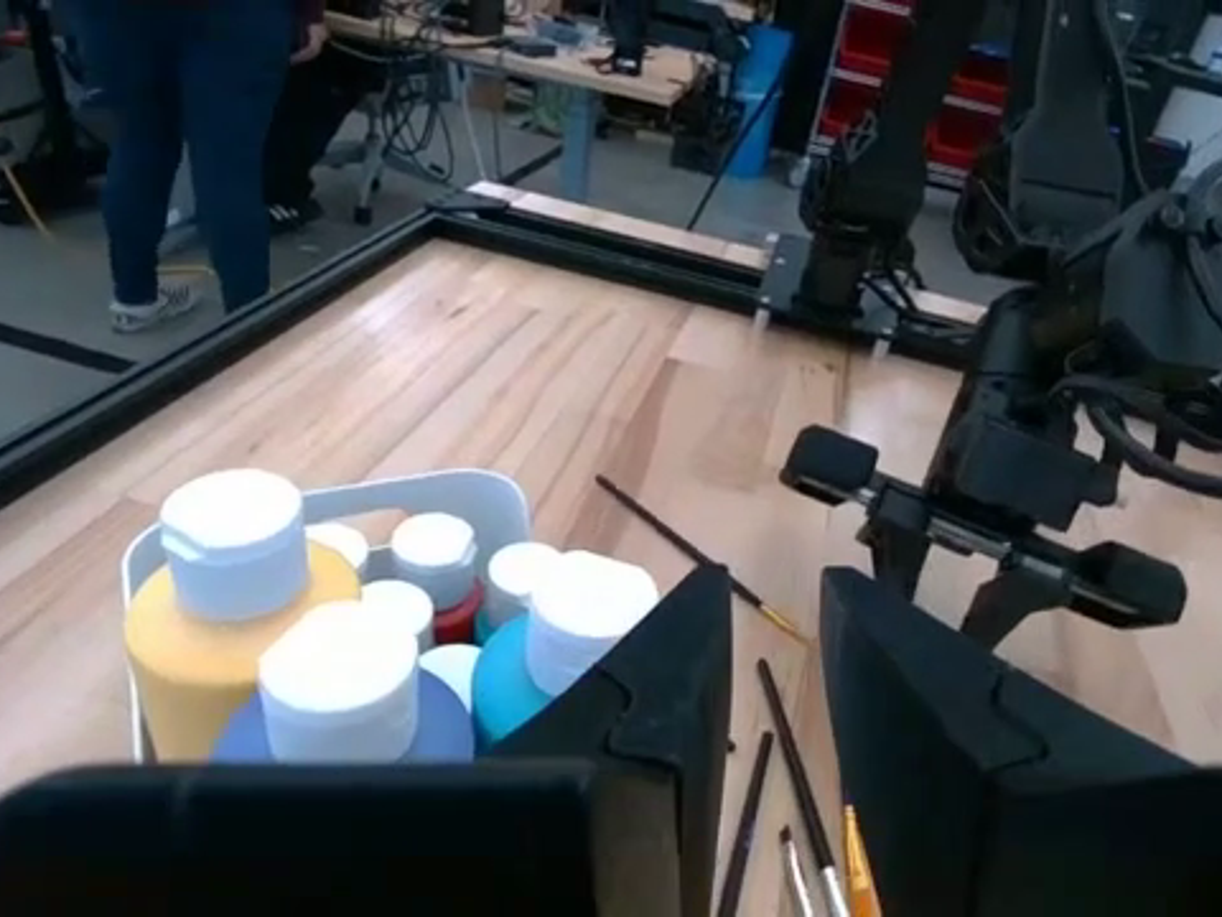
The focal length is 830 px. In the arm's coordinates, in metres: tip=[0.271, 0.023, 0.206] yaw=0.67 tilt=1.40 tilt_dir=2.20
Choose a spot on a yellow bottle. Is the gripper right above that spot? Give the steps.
Yellow bottle: pixel (248, 574)
Going straight down, the gripper lands: below the picture
Error right in the picture ≈ -0.096 m
Error up in the picture ≈ 0.052 m
Picture right, in the arm's axes = (cos(yaw), sin(yaw)) = (cos(0.67), sin(0.67)) = (0.784, 0.621)
Picture up, in the arm's axes = (-sin(yaw), cos(yaw)) = (-0.621, 0.784)
Move = error right * picture right + error up * picture up = -0.096 * (0.784, 0.621) + 0.052 * (-0.621, 0.784) = (-0.108, -0.019) m
New position = tip + move = (0.271, 0.023) + (-0.108, -0.019) = (0.163, 0.004) m
Distance to move = sqrt((-0.108)^2 + (-0.019)^2) = 0.110 m
Lined up (within 0.02 m)? 0.110 >= 0.02, so no
